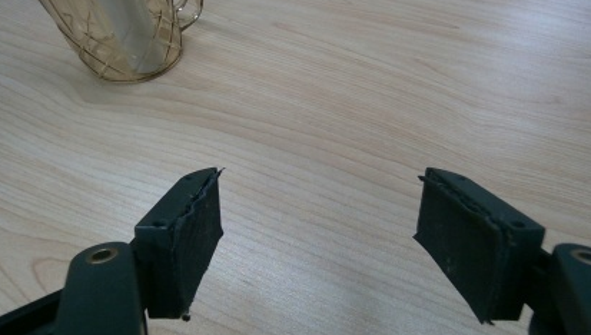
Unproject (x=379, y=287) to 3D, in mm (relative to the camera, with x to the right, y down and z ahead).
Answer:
(38, 54, 140)

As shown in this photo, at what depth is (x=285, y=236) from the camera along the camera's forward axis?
15.3cm

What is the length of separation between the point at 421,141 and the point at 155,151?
15.8 centimetres

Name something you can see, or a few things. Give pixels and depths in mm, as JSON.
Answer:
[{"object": "cup", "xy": [122, 39], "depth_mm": 188}]

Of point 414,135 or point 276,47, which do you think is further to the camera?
point 276,47

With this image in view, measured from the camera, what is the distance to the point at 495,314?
0.234 ft

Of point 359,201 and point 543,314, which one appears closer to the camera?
point 543,314

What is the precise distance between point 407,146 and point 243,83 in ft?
0.377

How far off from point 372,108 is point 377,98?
10 mm

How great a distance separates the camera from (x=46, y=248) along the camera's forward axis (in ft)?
0.484

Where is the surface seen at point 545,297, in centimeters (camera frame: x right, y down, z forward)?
(5.1, 2.7, 6.4)

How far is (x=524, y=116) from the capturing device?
0.656 ft

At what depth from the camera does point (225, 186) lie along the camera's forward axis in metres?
0.168

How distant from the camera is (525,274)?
68 mm

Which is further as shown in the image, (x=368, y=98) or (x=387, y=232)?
(x=368, y=98)

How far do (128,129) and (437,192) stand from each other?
0.583 ft

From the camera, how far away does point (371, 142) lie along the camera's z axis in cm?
18.6

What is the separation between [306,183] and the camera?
170mm
